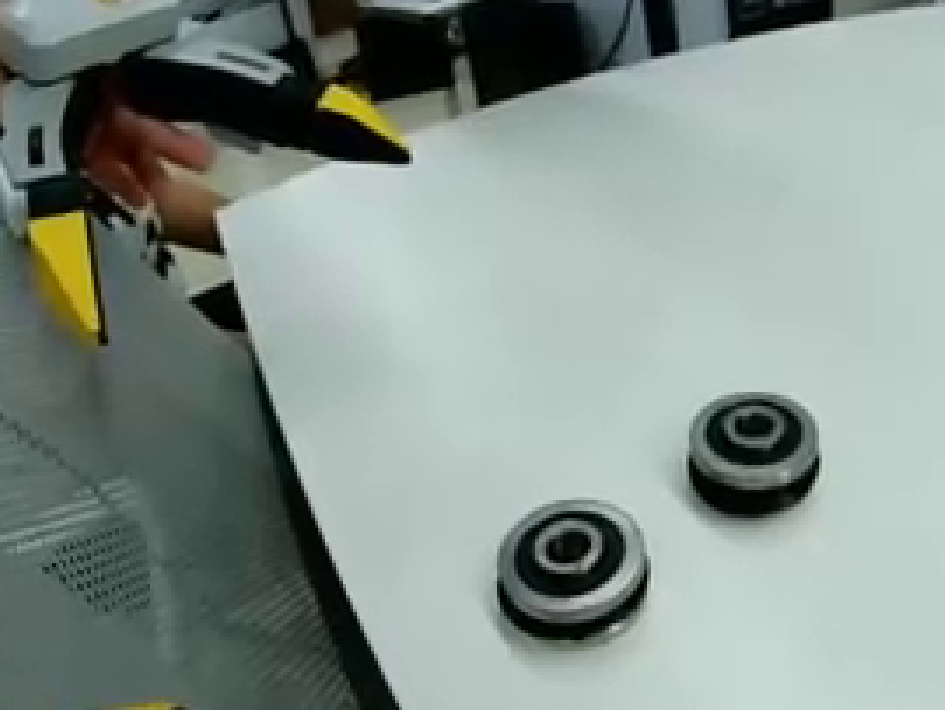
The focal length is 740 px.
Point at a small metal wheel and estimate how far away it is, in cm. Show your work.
Position in the image: (575, 557)
Edge pixels: (498, 570), (649, 570)
Size in pixels = 649 - 498 = 151 px
Actual size ≈ 4.2 cm
Distance = focal length × actual size / size in pixels = 740 × 4.2 / 151 = 20.6 cm
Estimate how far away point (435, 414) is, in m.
0.287
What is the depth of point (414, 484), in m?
0.257
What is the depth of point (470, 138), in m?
0.552
